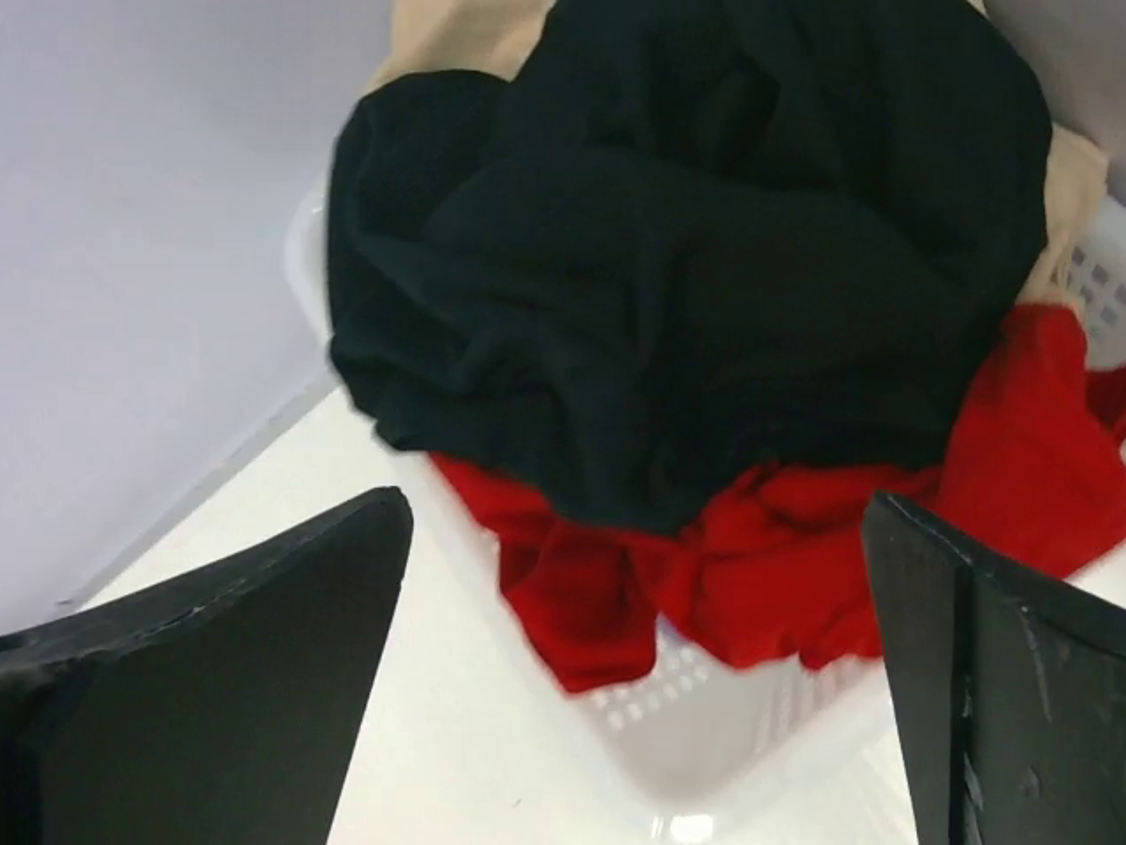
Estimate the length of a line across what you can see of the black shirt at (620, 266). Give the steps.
Actual span ≈ 26.1 cm
Edge pixels: (329, 266), (1030, 266)
Span in pixels = 1030 − 329 = 701 px
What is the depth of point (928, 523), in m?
0.12
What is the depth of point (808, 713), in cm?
26.4
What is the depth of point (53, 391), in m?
0.40
